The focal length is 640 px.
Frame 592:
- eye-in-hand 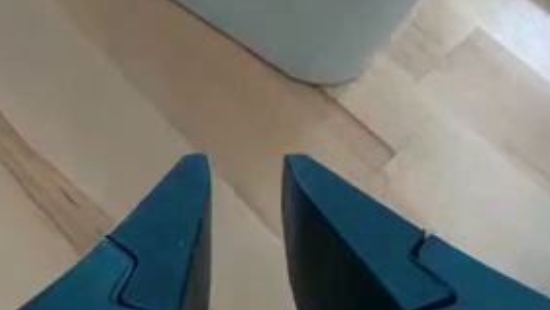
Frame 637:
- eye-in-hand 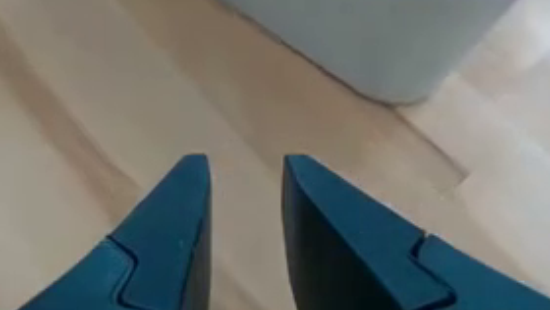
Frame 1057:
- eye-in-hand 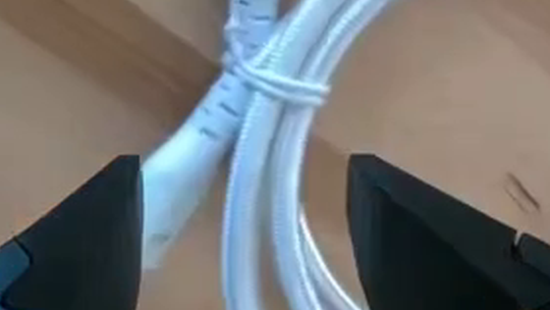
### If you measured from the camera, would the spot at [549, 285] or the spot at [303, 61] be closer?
the spot at [549, 285]

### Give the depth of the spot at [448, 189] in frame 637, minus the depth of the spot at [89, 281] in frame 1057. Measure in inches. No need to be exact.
7 in

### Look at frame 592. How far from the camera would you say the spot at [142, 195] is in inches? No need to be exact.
9 in

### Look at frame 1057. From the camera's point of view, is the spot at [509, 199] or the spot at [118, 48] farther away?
the spot at [509, 199]

